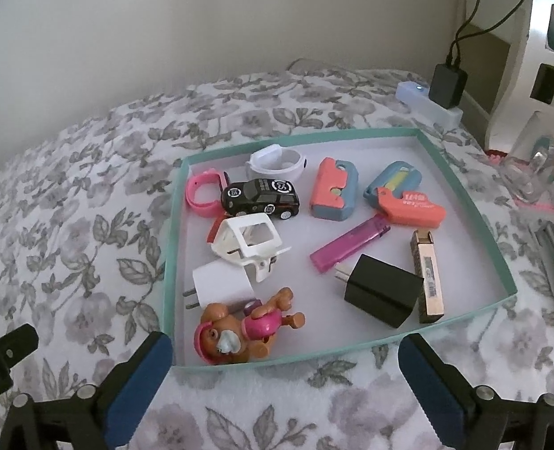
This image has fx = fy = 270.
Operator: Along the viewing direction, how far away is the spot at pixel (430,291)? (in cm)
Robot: 18.3 cm
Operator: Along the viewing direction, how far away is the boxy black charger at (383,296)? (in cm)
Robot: 17.0 cm
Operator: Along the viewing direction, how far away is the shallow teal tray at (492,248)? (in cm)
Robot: 19.6 cm
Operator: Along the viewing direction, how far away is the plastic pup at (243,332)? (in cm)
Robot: 17.0 cm
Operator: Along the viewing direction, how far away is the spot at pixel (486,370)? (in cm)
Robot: 15.3 cm
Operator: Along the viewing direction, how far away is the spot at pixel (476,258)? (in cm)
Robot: 21.3 cm
